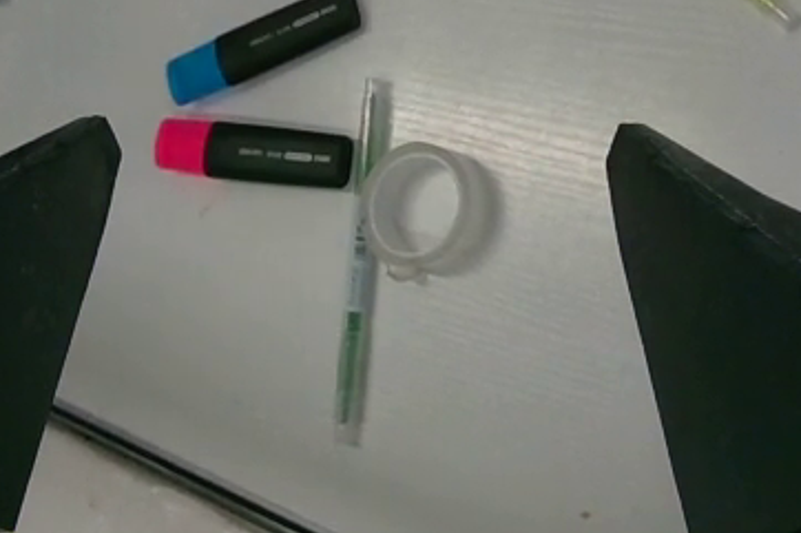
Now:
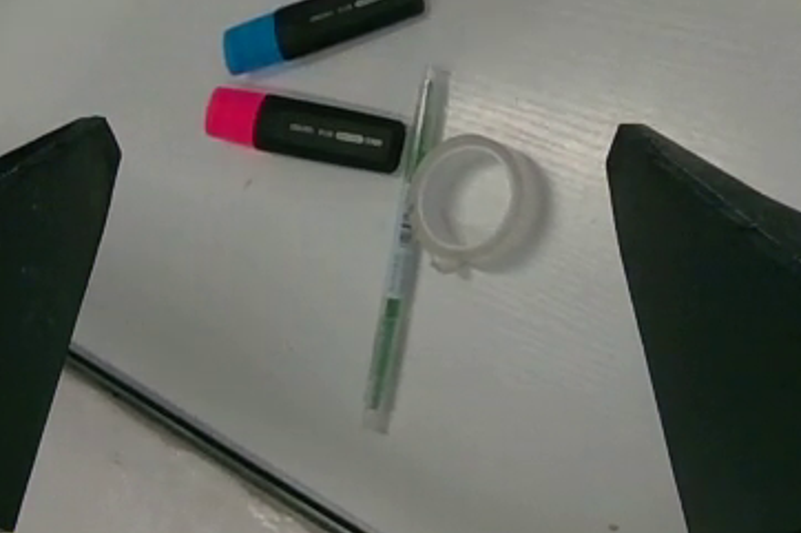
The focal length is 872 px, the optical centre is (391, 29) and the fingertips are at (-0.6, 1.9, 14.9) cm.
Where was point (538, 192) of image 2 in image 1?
[486, 193]
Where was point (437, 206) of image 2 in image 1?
[388, 217]
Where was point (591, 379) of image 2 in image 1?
[555, 372]
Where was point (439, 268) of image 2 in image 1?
[395, 277]
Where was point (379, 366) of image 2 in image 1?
[345, 379]
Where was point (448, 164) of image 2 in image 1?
[395, 174]
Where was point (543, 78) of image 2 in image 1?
[481, 81]
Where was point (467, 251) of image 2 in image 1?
[422, 257]
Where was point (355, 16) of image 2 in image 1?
[294, 36]
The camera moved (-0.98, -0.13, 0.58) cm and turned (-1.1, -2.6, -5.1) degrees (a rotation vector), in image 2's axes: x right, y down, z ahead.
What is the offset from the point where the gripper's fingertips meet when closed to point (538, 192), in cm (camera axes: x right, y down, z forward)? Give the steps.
Match in image 1: (486, 193)
Lens distortion: small
With the camera's turn undone = (486, 193) rotated by (1.1, 2.6, 5.1) degrees = (512, 186)
Parallax in x = 512 - 538 = -26 px
Pixels from centre = 512 - 391 = 121 px
Depth = (focal length * move right - pixels from centre * move ahead) / parallax = (872 * (-0.98) - 121 * 0.58) / (-26) = (-854.56 - 70.18) / (-26) = -924.74 / (-26) = 35.6 cm
Right of the camera = (x - centre x) * depth / focal length = (538 - 391) * 35.6 / 872 = 6.0 cm
Down from the camera = (y - centre y) * depth / focal length = (192 - 29) * 35.6 / 872 = 6.7 cm
From the fingertips = (right, down, depth) - fingertips = (6.0, 6.7, 35.6) - (-0.6, 1.9, 14.9) = (6.6, 4.8, 20.7) cm
Between the fingers? no
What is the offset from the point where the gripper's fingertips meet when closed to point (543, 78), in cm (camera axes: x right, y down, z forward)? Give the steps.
Match in image 1: (481, 81)
Lens distortion: small
With the camera's turn undone = (481, 81) rotated by (1.1, 2.6, 5.1) degrees = (517, 74)
Parallax in x = 517 - 543 = -26 px
Pixels from centre = 517 - 391 = 126 px
Depth = (focal length * move right - pixels from centre * move ahead) / parallax = (872 * (-0.98) - 126 * 0.58) / (-26) = (-854.56 - 73.08) / (-26) = -927.64 / (-26) = 35.7 cm
Right of the camera = (x - centre x) * depth / focal length = (543 - 391) * 35.7 / 872 = 6.2 cm
Down from the camera = (y - centre y) * depth / focal length = (78 - 29) * 35.7 / 872 = 2.0 cm
From the fingertips = (right, down, depth) - fingertips = (6.2, 2.0, 35.7) - (-0.6, 1.9, 14.9) = (6.8, 0.1, 20.8) cm
Between the fingers? no
